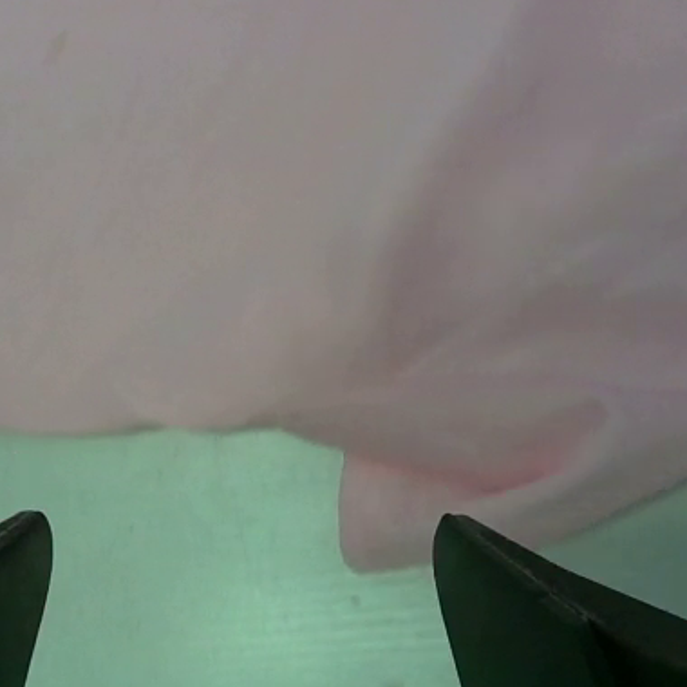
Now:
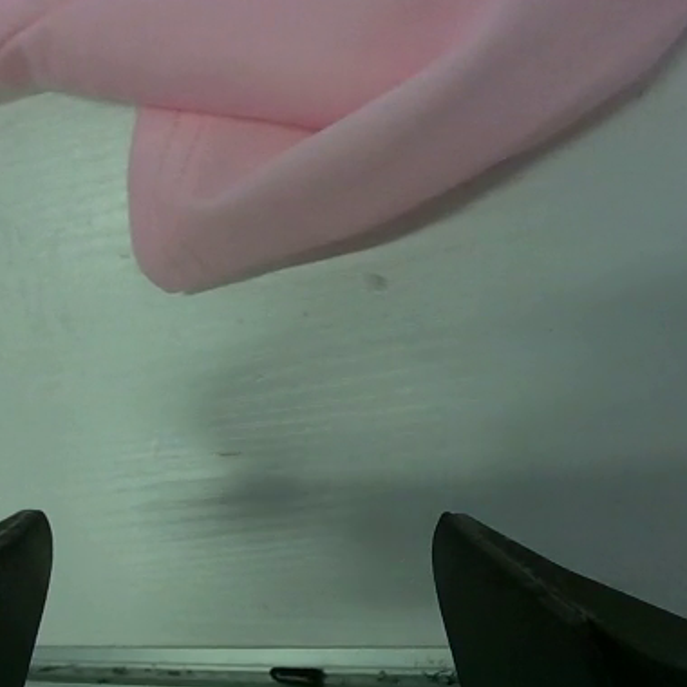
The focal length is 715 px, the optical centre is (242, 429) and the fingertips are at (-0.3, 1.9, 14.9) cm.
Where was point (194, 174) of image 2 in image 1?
[385, 501]
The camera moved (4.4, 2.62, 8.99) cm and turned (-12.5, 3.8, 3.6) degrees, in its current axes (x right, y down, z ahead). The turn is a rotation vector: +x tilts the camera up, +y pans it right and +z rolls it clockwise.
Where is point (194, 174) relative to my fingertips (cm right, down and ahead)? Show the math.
Same point in image 1: (385, 501)
Lens distortion: small
With the camera's turn undone = (385, 501) rotated by (12.5, -3.8, -3.6) degrees = (336, 337)
Parallax in y = 337 - 174 = 163 px
Pixels from centre = 337 - 429 = -92 px
Depth = (focal length × move down - pixels from centre × move ahead) / parallax = (715 × 2.62 - (-92) × 8.99) / 163 = (1873.3 - (-827.08)) / 163 = 2700.38 / 163 = 16.6 cm
Right of the camera = (x - centre x) × depth / focal length = (194 - 242) × 16.6 / 715 = -1.1 cm
Down from the camera = (y - centre y) × depth / focal length = (174 - 429) × 16.6 / 715 = -5.9 cm
From the fingertips = (right, down, depth) - fingertips = (-1.1, -5.9, 16.6) - (-0.3, 1.9, 14.9) = (-0.8, -7.8, 1.7) cm
Between the fingers? no
